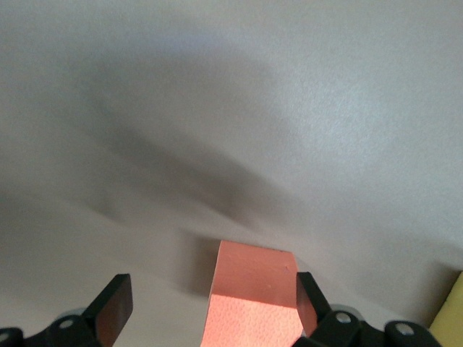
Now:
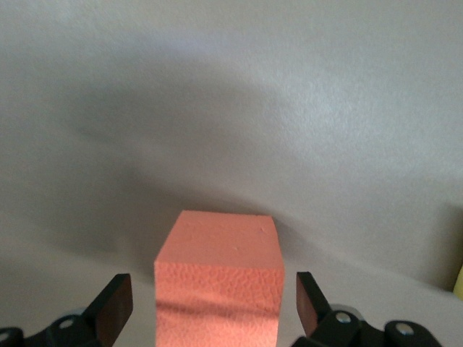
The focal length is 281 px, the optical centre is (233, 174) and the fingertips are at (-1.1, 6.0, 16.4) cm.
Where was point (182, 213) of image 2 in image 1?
[222, 243]
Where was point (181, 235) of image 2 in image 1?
[226, 268]
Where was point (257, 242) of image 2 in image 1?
[283, 281]
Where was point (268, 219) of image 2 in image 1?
[290, 257]
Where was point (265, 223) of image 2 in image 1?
[289, 260]
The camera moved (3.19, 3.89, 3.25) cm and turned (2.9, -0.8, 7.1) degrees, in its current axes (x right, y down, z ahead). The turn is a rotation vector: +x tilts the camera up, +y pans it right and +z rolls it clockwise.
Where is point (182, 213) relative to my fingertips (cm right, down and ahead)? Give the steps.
In image 1: (222, 243)
Lens distortion: small
Without the rotation = (222, 243) rotated by (-2.9, 0.8, -7.1) degrees = (235, 259)
Parallax in x = 235 - 182 = 53 px
Pixels from centre = 235 - 233 = 2 px
Depth = (focal length * move right - pixels from centre * move ahead) / parallax = (281 * 3.19 - 2 * 3.25) / 53 = (896.39 - 6.5) / 53 = 889.89 / 53 = 16.8 cm
Right of the camera = (x - centre x) * depth / focal length = (182 - 233) * 16.8 / 281 = -3.0 cm
Down from the camera = (y - centre y) * depth / focal length = (213 - 174) * 16.8 / 281 = 2.3 cm
From the fingertips = (right, down, depth) - fingertips = (-3.0, 2.3, 16.8) - (-1.1, 6.0, 16.4) = (-1.9, -3.7, 0.4) cm
Between the fingers? no
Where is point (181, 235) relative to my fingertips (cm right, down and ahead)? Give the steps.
In image 1: (226, 268)
Lens distortion: small
Without the rotation = (226, 268) rotated by (-2.9, 0.8, -7.1) degrees = (243, 284)
Parallax in x = 243 - 181 = 62 px
Pixels from centre = 243 - 233 = 10 px
Depth = (focal length * move right - pixels from centre * move ahead) / parallax = (281 * 3.19 - 10 * 3.25) / 62 = (896.39 - 32.5) / 62 = 863.89 / 62 = 13.9 cm
Right of the camera = (x - centre x) * depth / focal length = (181 - 233) * 13.9 / 281 = -2.6 cm
Down from the camera = (y - centre y) * depth / focal length = (235 - 174) * 13.9 / 281 = 3.0 cm
From the fingertips = (right, down, depth) - fingertips = (-2.6, 3.0, 13.9) - (-1.1, 6.0, 16.4) = (-1.5, -3.0, -2.5) cm
Between the fingers? no
